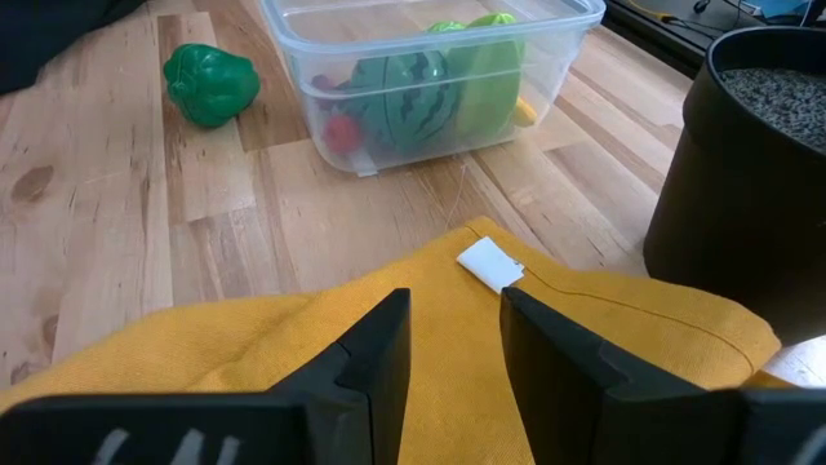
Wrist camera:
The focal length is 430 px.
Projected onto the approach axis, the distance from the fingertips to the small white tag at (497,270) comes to 7.3 cm.
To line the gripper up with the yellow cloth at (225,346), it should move 8.0 cm left and 3.5 cm down.
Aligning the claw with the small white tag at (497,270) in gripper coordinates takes 2.4 cm right and 2.4 cm down.
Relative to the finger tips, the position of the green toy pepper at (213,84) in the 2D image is higher.
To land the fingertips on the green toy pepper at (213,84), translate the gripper 13.1 cm left, 5.1 cm up and 16.7 cm forward.
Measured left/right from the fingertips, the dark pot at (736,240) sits 10.6 cm right.
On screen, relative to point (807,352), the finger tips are higher.
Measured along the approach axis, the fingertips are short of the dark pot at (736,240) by 4.9 cm.
